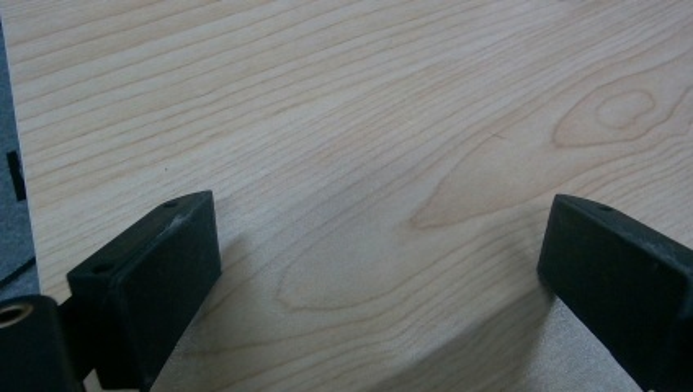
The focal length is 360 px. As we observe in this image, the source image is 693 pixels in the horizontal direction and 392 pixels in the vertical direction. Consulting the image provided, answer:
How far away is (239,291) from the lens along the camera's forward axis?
9.8 centimetres

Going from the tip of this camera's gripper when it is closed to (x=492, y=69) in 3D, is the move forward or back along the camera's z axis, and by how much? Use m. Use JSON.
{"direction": "forward", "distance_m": 0.020}

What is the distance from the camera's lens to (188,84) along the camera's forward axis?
0.423 feet

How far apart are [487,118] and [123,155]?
12.4cm

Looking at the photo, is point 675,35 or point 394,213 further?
point 675,35

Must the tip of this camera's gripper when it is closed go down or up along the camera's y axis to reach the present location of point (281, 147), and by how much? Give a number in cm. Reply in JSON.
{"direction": "up", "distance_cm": 2.2}

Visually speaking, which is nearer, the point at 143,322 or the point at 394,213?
the point at 143,322

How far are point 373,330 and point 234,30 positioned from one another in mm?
124

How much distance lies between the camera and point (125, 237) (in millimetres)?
69

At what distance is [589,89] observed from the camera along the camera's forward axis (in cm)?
12.9

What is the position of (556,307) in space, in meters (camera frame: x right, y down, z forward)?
(0.058, 0.031, 0.096)

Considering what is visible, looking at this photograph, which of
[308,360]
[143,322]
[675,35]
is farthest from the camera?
[675,35]

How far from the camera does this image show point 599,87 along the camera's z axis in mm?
129

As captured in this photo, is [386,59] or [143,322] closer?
[143,322]

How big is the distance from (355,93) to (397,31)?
3.6 cm

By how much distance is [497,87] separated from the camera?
129mm

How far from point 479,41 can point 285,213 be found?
0.335 ft

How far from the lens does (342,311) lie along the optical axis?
0.314 feet

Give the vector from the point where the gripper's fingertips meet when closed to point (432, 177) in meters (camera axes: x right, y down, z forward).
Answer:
(0.017, -0.012, 0.001)

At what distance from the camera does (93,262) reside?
0.061m

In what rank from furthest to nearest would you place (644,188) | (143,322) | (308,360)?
1. (644,188)
2. (308,360)
3. (143,322)

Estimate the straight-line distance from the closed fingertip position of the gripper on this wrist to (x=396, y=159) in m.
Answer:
0.020

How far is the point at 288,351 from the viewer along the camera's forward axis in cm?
9.1

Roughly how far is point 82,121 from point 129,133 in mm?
18

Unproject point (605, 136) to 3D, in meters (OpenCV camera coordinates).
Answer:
(0.089, -0.020, 0.119)

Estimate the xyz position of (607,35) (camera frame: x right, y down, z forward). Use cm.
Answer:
(10.5, -6.4, 14.0)
